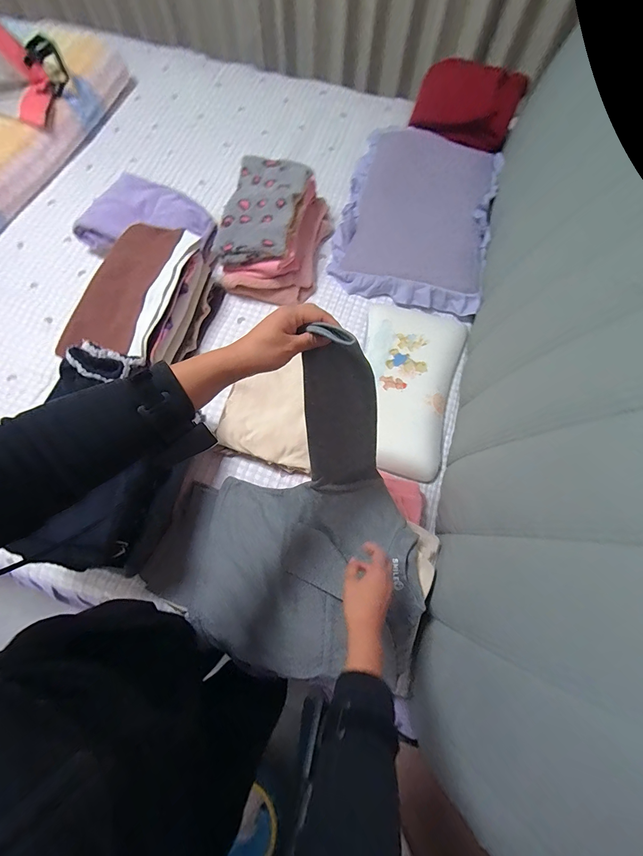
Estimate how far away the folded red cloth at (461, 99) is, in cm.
122.3
